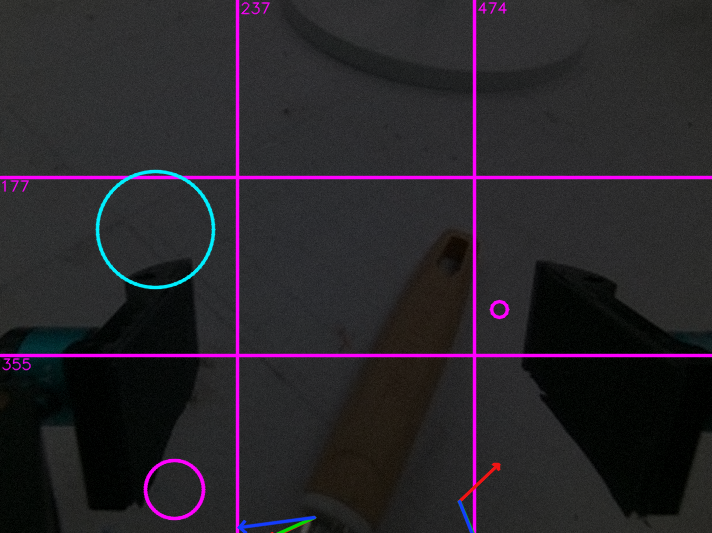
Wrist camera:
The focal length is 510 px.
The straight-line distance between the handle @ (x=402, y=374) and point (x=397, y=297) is 46 millimetres.
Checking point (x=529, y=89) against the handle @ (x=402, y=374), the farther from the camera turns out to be point (x=529, y=89).
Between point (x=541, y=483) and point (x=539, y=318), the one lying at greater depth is point (x=541, y=483).
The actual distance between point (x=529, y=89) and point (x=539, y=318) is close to 242 millimetres.
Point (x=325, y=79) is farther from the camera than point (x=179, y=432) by 133 millimetres.
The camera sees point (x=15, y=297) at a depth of 173 millimetres.
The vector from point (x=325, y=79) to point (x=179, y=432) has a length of 210 millimetres.
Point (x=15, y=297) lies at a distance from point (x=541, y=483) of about 191 millimetres.
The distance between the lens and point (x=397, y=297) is 197 millimetres.
